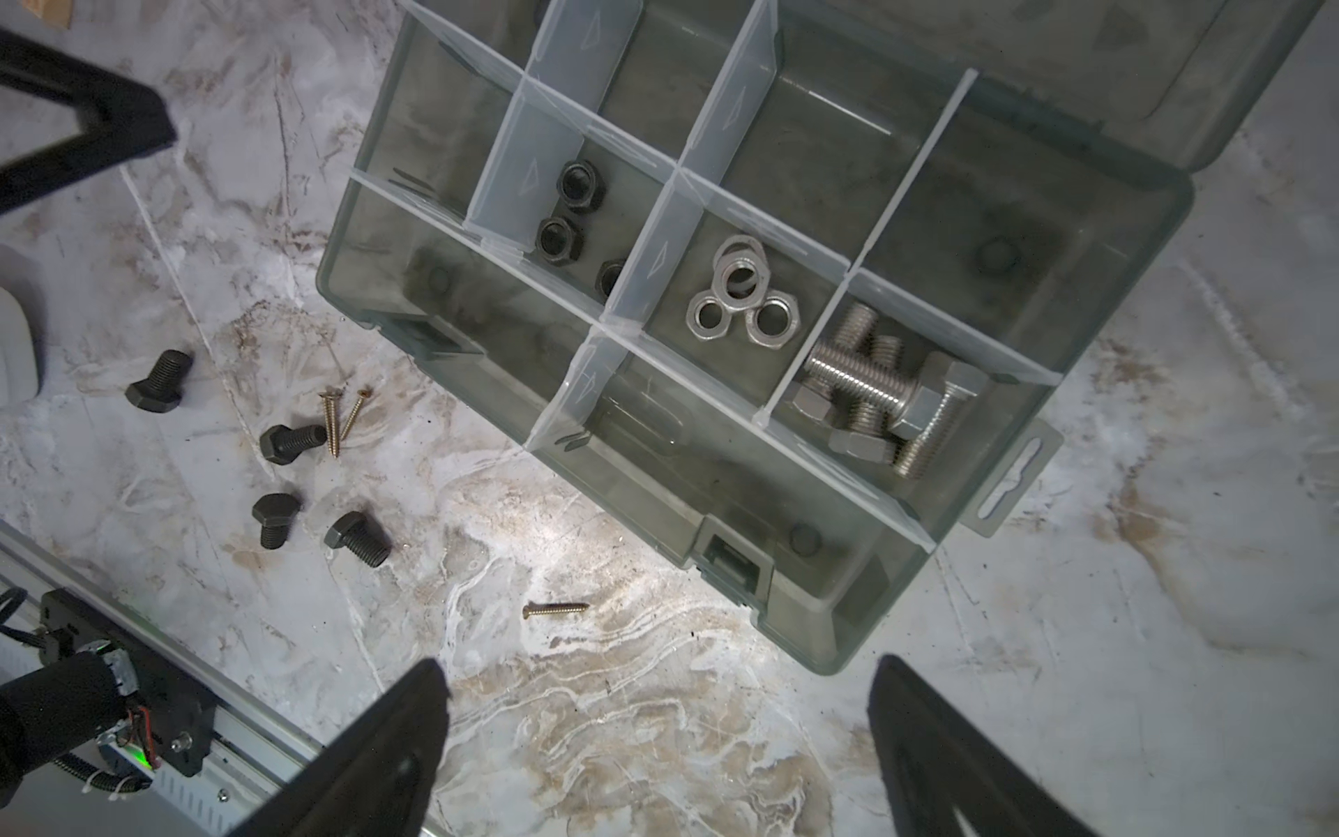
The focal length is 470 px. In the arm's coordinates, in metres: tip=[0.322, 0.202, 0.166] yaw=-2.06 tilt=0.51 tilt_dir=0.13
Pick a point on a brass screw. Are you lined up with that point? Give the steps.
Brass screw: pixel (532, 608)
Where the gripper would land: (746, 504)
Error right in the image ≈ -0.124 m
Error up in the image ≈ -0.066 m
Image right, in the arm's axes = (cos(yaw), sin(yaw)) = (cos(-2.06), sin(-2.06)) = (-0.470, -0.883)
Image up, in the arm's axes = (-sin(yaw), cos(yaw)) = (0.883, -0.470)
Move = error right · image right + error up · image up = -0.124 · (-0.470, -0.883) + (-0.066) · (0.883, -0.470) = (0.000, 0.141) m
Target = tip + move = (0.322, 0.202) + (0.000, 0.141) = (0.322, 0.343) m
Length of the move = √(0.000² + 0.141²) = 0.141 m
Lined up (within 0.02 m)? 0.141 ≥ 0.02, so no
